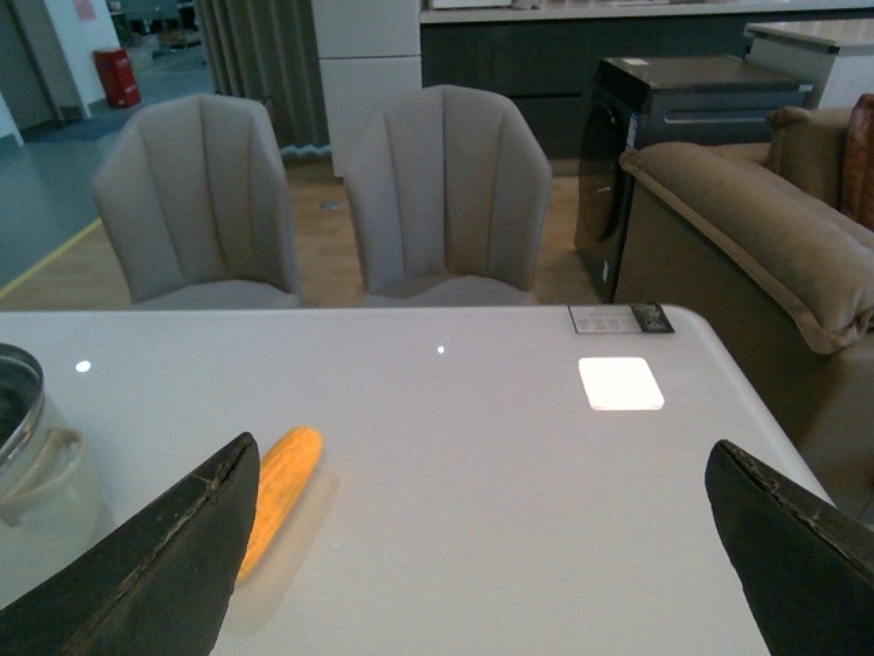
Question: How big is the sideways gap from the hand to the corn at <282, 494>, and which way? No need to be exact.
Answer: Roughly 14 centimetres to the left.

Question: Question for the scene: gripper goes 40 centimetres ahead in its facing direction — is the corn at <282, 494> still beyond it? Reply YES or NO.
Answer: NO

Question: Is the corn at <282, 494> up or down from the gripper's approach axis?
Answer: It's down in the gripper's frame.

